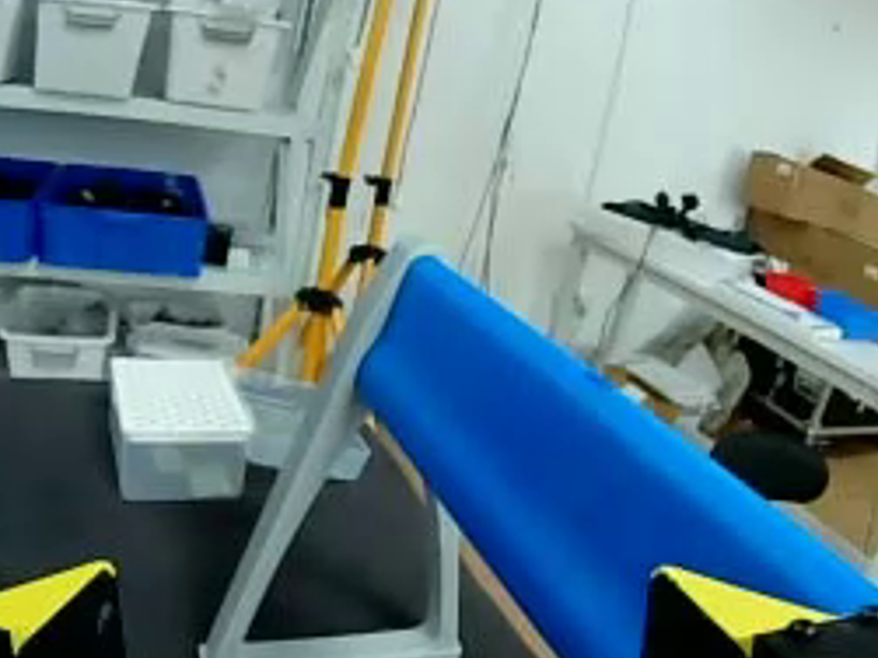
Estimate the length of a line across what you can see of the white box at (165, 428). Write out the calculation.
Physical size: about 10.9 cm
Endpoints: (113, 428), (253, 428)
Size in the image = 253 - 113 = 140 px
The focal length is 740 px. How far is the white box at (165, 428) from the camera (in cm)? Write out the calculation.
Depth = focal length * physical size / size in the image = 740 * 10.9 / 140 = 57.6 cm
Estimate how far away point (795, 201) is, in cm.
276.3
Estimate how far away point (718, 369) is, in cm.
281.4
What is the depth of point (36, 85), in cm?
150.3
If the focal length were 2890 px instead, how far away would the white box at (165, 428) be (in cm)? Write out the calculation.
Depth = focal length * physical size / size in the image = 2890 * 10.9 / 140 = 225.0 cm
